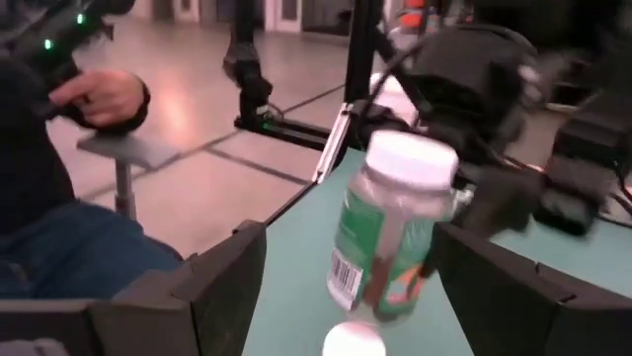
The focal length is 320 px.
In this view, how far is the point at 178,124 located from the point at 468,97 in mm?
2983

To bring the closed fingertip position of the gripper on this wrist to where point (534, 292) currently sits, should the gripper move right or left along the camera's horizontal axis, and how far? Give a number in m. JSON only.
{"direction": "right", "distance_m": 0.032}

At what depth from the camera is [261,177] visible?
2.146m

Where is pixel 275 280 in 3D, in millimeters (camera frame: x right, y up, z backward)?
(-46, -108, -344)

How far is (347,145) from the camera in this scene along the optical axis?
590 mm

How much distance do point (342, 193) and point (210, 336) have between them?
0.437m

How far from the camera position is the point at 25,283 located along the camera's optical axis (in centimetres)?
52.9

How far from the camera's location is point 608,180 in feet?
0.593

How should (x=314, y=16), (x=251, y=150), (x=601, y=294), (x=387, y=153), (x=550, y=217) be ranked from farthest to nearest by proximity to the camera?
(x=314, y=16) → (x=251, y=150) → (x=550, y=217) → (x=387, y=153) → (x=601, y=294)

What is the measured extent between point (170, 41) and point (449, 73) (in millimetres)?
6122

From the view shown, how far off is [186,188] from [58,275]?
150.7 centimetres

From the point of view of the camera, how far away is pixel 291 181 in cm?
212.7

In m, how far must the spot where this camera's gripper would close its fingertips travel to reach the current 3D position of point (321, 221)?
0.330

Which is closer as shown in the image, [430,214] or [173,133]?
[430,214]

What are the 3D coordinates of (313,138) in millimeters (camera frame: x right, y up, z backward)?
(-9, 82, -647)

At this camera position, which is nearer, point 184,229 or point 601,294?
point 601,294

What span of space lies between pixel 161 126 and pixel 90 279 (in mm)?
2500

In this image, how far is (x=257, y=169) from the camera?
2.236m

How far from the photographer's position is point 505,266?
0.236 feet

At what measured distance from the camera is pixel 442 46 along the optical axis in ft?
0.609

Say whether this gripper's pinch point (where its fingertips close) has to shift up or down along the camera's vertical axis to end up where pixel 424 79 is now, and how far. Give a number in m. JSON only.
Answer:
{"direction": "up", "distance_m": 0.079}

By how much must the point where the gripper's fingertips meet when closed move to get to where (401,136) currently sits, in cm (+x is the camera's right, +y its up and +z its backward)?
(3.5, 4.2, -6.6)

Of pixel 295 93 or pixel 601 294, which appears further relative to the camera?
pixel 295 93

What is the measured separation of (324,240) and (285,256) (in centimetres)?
5.5

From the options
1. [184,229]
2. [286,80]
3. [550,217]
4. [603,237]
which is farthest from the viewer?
[286,80]

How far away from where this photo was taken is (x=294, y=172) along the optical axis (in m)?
2.237

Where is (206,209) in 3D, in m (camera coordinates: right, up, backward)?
(-0.630, -0.168, -1.814)
